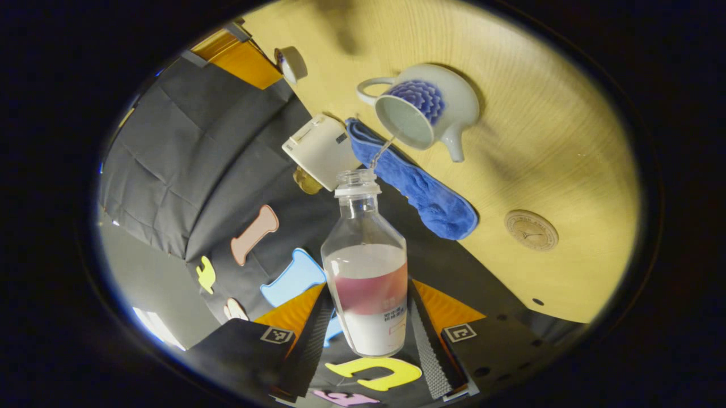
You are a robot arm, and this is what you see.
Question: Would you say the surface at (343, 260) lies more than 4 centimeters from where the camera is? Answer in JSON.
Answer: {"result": true}

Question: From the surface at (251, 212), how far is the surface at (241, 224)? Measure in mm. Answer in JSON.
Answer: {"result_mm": 73}

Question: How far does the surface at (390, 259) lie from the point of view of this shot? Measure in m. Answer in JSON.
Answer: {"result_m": 0.101}

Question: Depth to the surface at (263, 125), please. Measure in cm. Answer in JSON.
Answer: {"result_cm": 52.7}

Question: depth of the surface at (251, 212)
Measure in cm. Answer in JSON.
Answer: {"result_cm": 55.5}

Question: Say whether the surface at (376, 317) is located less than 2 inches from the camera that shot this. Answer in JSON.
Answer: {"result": false}

